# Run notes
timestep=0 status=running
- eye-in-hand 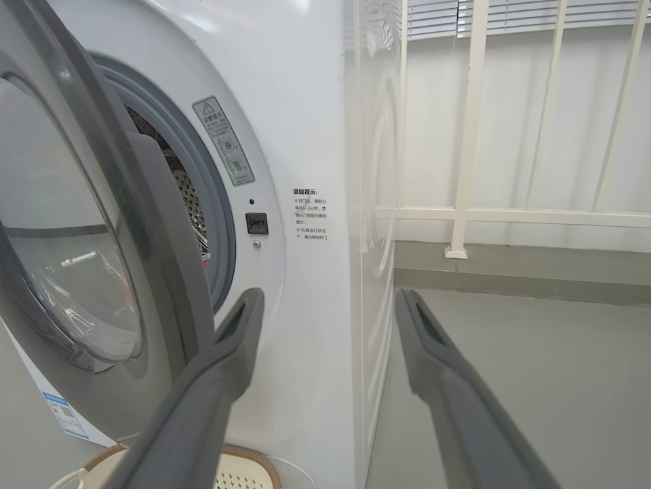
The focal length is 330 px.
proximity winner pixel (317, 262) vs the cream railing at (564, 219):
pixel (317, 262)
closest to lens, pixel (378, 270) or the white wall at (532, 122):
pixel (378, 270)
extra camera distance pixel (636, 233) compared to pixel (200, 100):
85.7 centimetres
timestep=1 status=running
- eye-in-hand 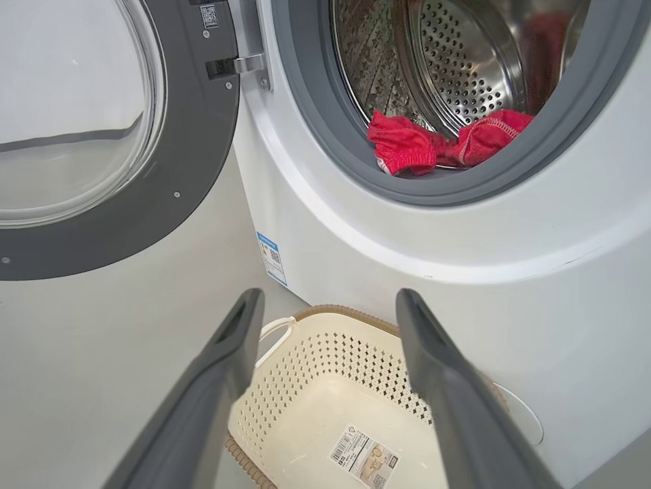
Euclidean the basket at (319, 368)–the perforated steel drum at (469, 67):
59.9 centimetres
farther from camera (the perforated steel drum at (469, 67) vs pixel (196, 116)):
the perforated steel drum at (469, 67)
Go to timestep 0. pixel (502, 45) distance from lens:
107.9 centimetres
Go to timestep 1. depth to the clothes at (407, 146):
39.9 centimetres
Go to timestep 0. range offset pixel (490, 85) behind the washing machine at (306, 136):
83.7 centimetres
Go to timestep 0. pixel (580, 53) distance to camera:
103.4 centimetres
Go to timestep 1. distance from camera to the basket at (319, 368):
53.8 centimetres
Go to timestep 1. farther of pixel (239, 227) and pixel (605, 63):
pixel (239, 227)
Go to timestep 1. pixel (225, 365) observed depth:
7.6 centimetres
